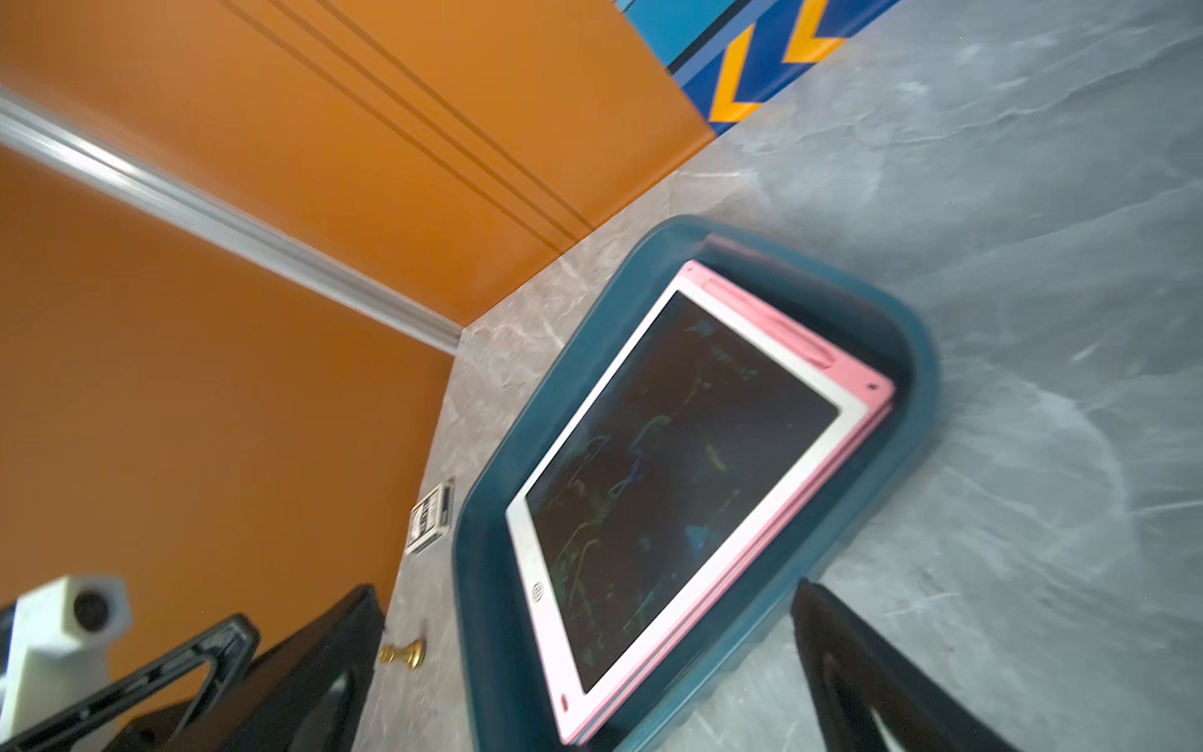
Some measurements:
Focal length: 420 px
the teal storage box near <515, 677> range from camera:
32.7 cm
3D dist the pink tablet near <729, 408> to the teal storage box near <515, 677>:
25.3 cm
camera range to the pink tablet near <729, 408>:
27.6 cm
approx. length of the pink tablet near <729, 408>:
28.6 cm
